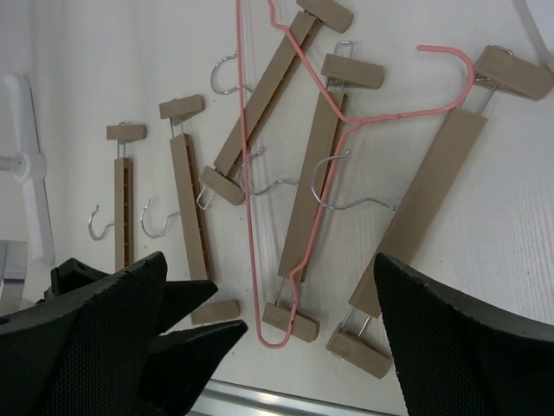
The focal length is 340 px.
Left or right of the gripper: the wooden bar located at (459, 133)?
Right
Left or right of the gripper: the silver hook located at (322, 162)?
Right
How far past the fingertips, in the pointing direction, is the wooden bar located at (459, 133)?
Approx. 0.138 meters
